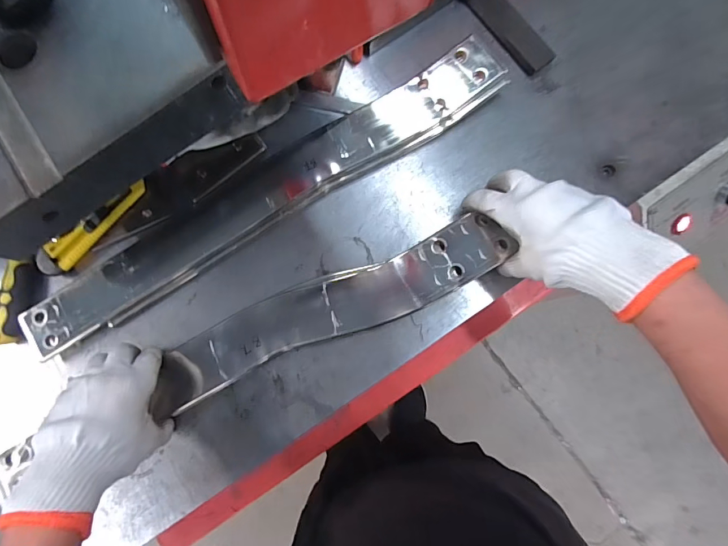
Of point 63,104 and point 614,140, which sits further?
point 614,140

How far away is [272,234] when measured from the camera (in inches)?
17.64

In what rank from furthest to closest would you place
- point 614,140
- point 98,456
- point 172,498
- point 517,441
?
point 517,441, point 614,140, point 172,498, point 98,456

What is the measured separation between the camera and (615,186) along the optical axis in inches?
17.85

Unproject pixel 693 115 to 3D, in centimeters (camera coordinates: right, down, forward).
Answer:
(35.0, -16.9, 46.5)

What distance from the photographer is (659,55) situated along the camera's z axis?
485 mm

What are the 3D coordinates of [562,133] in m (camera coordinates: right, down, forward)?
(0.214, -0.152, 0.462)

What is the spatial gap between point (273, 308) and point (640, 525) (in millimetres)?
1463

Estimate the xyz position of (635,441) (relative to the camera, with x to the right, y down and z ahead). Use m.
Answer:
(0.781, 0.488, 1.247)

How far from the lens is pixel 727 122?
457mm

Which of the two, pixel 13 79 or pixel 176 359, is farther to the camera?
pixel 176 359

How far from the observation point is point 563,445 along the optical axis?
1291mm

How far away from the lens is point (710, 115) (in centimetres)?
46.3

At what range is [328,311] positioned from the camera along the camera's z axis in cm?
41.2

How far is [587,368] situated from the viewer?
1.272 m

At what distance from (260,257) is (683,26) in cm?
54.4

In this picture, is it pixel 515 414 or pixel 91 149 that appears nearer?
pixel 91 149

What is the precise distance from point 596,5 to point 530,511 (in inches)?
21.29

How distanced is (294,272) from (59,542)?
28.7 centimetres

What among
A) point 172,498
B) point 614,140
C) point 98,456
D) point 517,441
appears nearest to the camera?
point 98,456

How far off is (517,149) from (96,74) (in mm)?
410

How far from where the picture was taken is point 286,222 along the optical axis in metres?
0.448

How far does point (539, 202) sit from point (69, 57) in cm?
40.8
